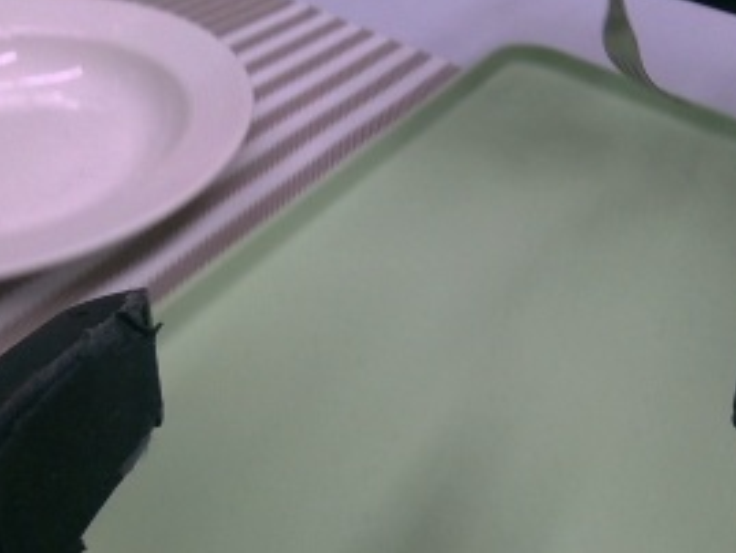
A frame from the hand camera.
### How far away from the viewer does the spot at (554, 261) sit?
26.2 cm

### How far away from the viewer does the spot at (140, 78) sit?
30.6 cm

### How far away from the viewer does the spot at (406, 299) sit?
24.1 cm

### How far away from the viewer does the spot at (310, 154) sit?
30.5 cm

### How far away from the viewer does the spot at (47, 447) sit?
6.4 cm

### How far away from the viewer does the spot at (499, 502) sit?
18.7 cm

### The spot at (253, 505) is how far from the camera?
18.1 cm

